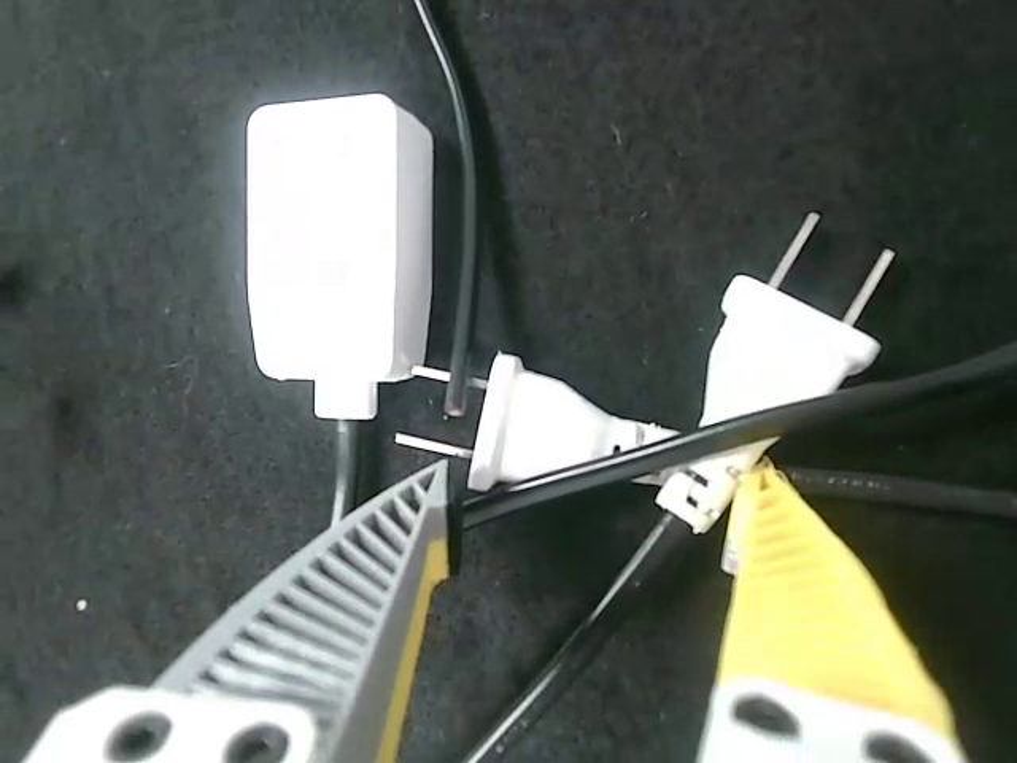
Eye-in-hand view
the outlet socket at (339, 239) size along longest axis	0.057 meters.
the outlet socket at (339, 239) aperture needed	0.033 meters.
